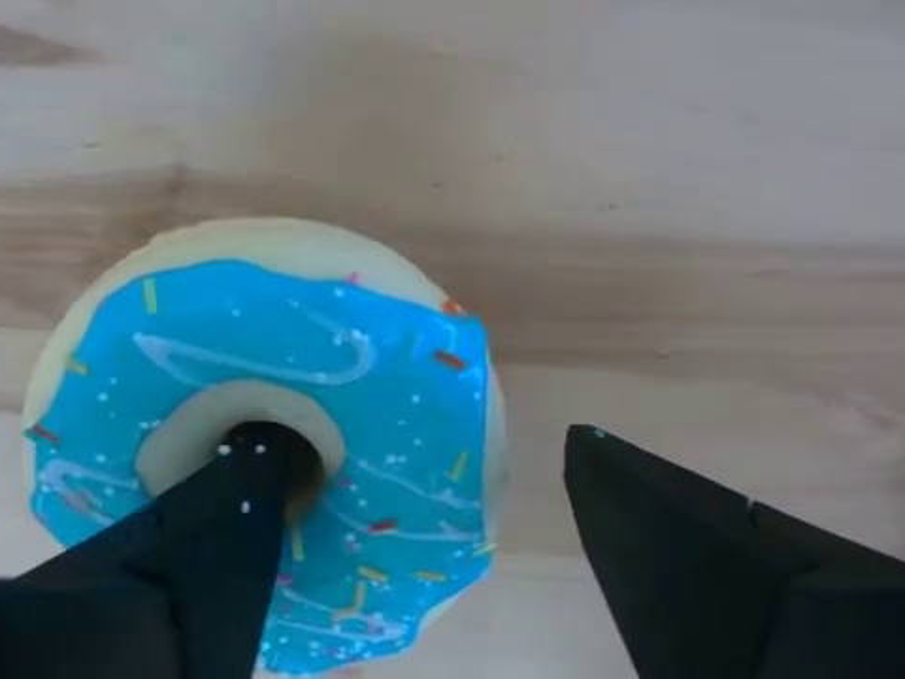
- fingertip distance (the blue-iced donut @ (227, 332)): 4.3 cm
